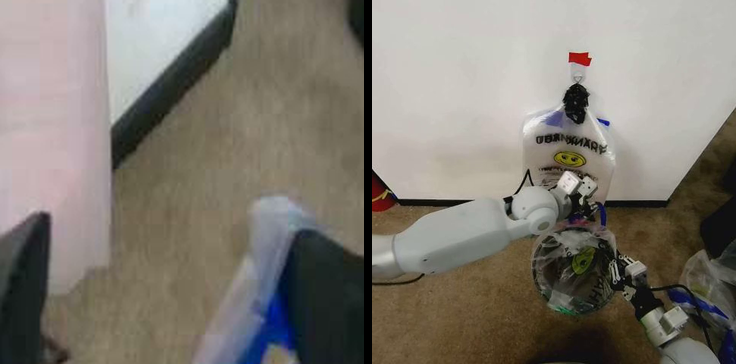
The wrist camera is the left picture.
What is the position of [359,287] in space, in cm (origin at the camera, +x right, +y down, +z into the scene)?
(3.4, 1.5, 11.2)

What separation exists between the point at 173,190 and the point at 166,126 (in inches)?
2.70

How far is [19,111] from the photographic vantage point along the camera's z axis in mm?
246

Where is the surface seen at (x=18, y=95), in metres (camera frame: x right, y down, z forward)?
(-0.071, -0.028, 0.241)

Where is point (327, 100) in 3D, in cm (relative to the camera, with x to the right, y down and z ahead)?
(17.7, -7.4, 72.4)

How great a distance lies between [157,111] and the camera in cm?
65.0

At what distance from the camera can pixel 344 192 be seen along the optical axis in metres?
0.662

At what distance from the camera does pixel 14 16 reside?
21.9 centimetres

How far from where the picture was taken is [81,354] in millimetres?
523

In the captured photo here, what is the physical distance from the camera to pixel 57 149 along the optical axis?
0.263 meters

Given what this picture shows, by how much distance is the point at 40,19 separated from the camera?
8.81 inches

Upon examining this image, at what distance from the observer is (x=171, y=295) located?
56.8 cm

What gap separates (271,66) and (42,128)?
0.525 metres

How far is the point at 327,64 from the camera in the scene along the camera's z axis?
2.475ft
